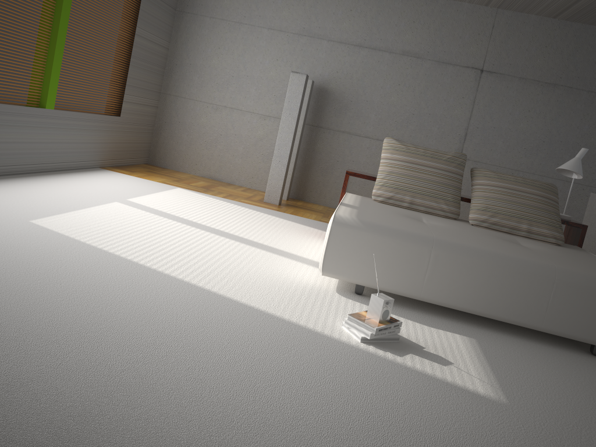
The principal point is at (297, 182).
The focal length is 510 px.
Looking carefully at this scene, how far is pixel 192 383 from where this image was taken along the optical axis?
6.34 ft

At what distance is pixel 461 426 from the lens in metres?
2.06

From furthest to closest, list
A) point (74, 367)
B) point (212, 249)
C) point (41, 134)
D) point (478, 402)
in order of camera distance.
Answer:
1. point (41, 134)
2. point (212, 249)
3. point (478, 402)
4. point (74, 367)

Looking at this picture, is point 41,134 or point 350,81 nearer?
point 41,134

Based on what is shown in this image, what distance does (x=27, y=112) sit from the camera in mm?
4899

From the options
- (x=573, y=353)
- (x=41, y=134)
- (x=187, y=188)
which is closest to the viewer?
(x=573, y=353)

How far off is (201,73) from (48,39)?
2.70 m

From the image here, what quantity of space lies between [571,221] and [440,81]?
2.96 meters

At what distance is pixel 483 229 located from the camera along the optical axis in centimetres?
436

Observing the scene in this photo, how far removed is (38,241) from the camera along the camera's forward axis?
10.3 ft

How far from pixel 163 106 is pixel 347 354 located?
598 centimetres

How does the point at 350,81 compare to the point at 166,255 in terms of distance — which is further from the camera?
the point at 350,81

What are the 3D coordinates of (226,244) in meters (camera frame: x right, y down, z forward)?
(-0.57, 0.49, 4.08)

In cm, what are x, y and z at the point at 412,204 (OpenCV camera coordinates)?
(101, 20, 456)

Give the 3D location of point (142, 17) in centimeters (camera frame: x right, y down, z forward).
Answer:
(-200, -213, 664)

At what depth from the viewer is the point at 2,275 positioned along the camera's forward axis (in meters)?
2.54

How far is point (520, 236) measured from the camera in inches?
172

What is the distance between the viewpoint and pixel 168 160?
7.74m

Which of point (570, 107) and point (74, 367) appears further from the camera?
point (570, 107)

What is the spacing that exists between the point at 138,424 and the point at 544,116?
672 cm

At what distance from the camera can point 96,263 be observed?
300 cm

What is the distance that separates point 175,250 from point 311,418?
1.99m

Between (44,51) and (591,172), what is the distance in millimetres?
6756
